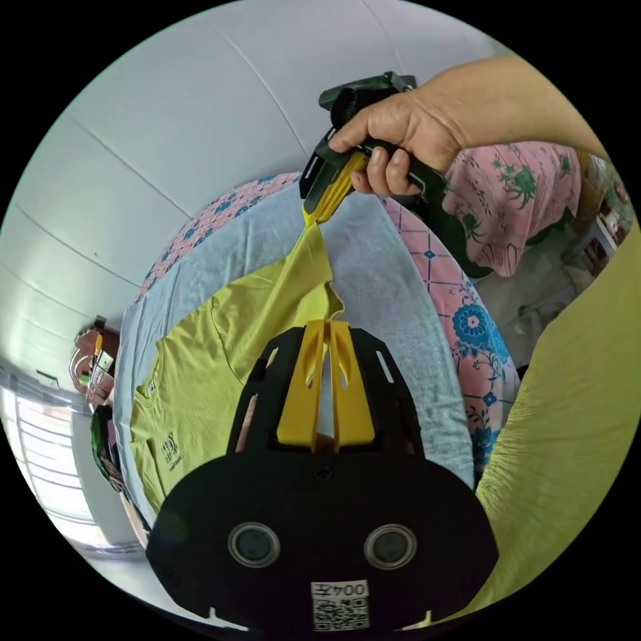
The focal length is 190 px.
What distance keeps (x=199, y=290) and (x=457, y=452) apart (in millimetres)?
714

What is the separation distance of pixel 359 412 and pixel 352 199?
0.46 metres

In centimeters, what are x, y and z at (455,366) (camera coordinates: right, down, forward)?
(19.3, 5.9, 23.0)

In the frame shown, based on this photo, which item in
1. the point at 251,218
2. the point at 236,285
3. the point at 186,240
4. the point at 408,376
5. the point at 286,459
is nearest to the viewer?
the point at 286,459

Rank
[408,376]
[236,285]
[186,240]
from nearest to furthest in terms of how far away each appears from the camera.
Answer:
1. [408,376]
2. [236,285]
3. [186,240]

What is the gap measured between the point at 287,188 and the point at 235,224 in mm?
217

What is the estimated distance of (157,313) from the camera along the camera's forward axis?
62.1cm

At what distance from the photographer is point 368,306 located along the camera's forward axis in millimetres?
300

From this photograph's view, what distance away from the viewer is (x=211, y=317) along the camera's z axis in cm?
42.1

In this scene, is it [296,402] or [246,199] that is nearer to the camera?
[296,402]

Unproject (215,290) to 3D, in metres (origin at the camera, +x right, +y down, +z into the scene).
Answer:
(-0.301, -0.098, 0.472)

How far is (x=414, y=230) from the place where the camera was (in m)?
0.32

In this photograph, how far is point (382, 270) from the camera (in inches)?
12.13

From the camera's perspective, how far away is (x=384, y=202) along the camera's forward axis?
358mm

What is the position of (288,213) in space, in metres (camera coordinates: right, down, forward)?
(-0.092, -0.304, 0.452)

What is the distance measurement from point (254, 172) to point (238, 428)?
1185mm

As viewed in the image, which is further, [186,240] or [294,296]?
[186,240]

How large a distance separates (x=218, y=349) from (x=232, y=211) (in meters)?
0.58

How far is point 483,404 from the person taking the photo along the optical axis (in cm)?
19.6

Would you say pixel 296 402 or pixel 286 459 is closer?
pixel 286 459

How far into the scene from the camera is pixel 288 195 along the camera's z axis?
0.48 metres

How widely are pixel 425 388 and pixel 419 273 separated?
0.18 meters

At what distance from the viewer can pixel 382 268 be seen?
309 millimetres
